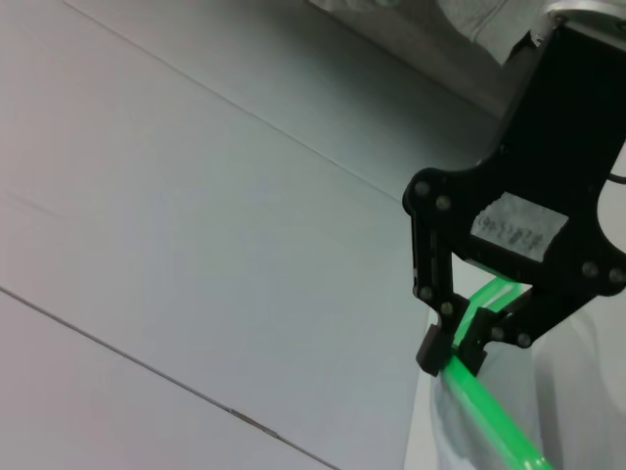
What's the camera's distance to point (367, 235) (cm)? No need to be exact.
Somewhere near 71cm.
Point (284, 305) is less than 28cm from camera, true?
No
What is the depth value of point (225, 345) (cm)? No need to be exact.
Close to 53cm.
